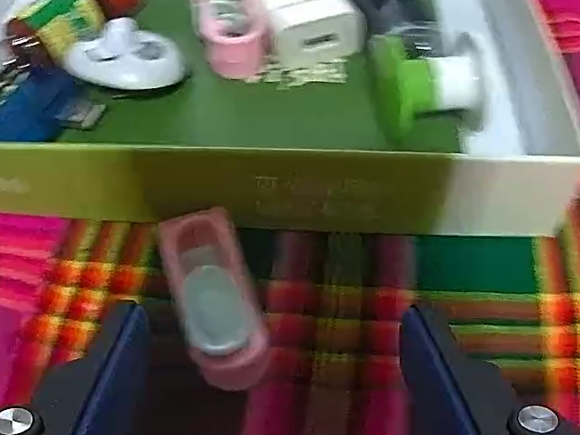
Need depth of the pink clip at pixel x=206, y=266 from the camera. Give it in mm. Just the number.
130

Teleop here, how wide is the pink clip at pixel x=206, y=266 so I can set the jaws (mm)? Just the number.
18

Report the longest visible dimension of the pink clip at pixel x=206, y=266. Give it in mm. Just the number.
46

